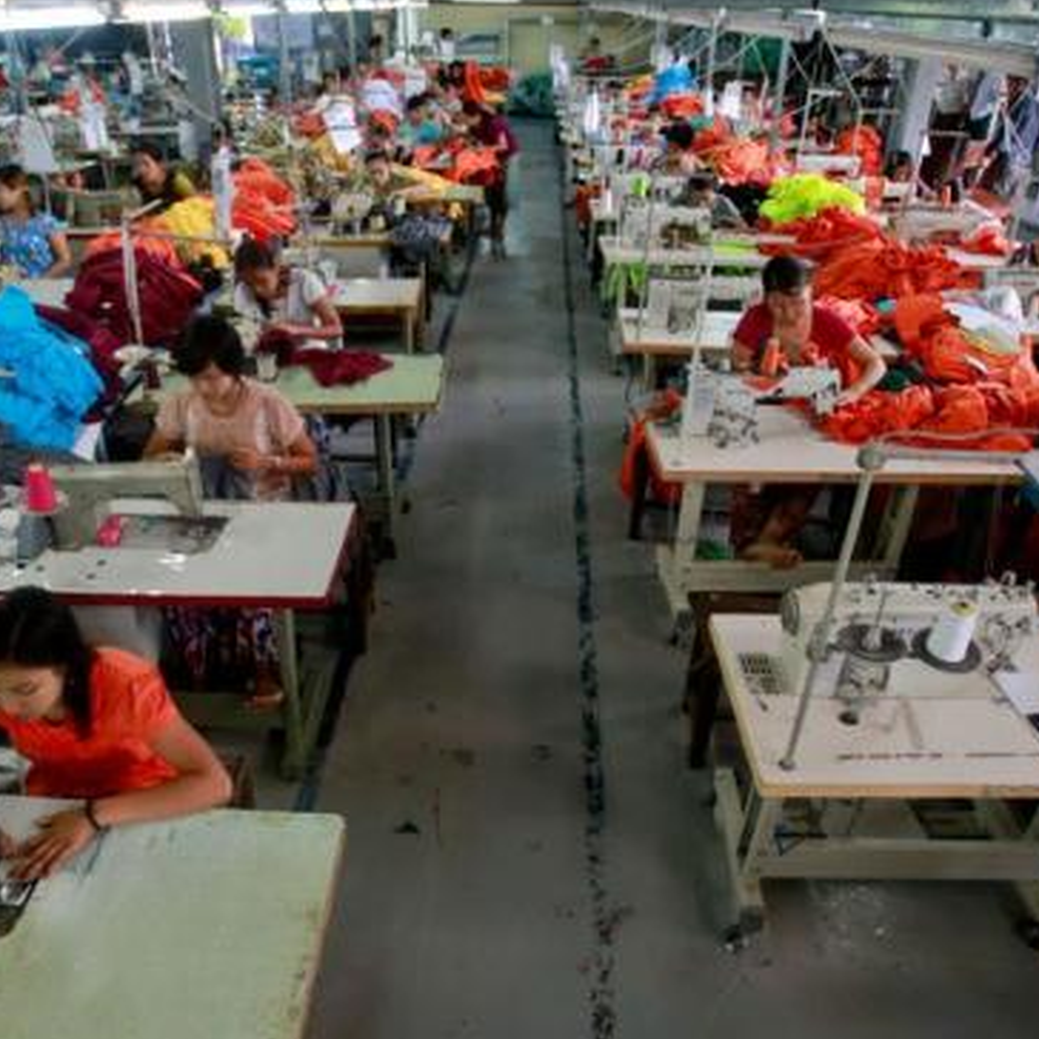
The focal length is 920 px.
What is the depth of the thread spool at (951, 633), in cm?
235.4
